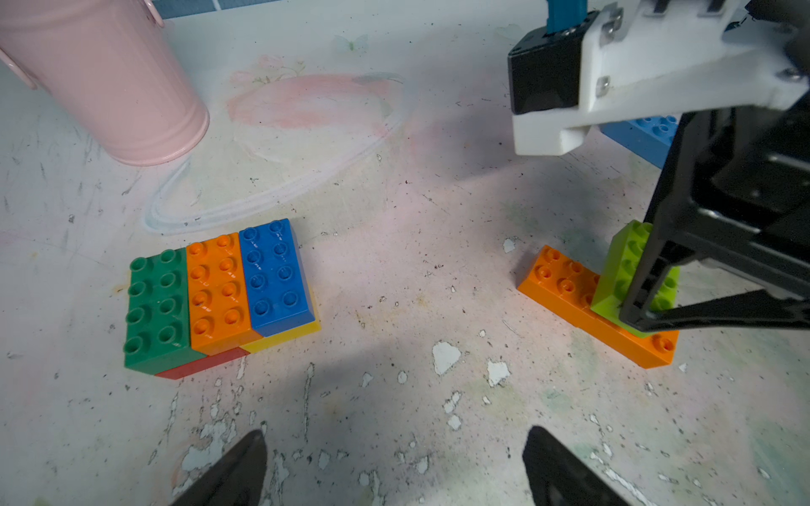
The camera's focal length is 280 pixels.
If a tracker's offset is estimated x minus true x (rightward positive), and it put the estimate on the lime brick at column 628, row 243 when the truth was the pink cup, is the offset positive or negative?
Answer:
positive
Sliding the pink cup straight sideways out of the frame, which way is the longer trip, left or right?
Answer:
right
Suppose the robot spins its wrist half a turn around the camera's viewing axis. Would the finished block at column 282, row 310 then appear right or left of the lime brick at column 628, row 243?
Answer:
right
